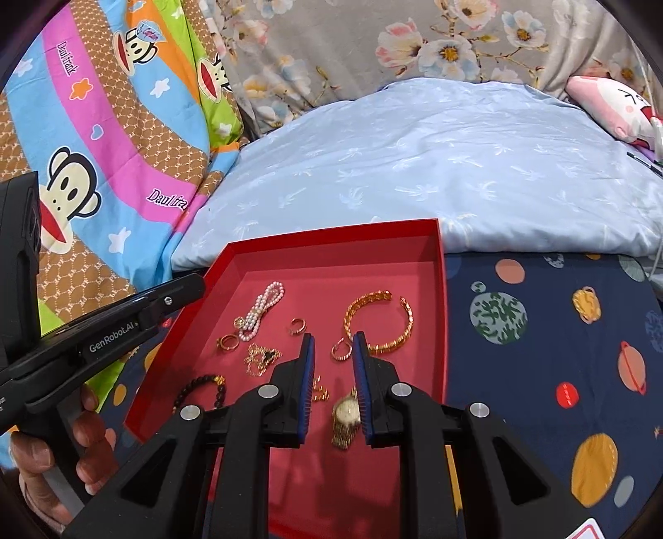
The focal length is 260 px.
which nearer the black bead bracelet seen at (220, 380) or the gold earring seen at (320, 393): gold earring
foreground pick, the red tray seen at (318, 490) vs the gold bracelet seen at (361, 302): red tray
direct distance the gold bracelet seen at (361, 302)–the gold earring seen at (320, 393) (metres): 0.09
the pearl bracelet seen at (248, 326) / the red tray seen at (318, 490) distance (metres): 0.17
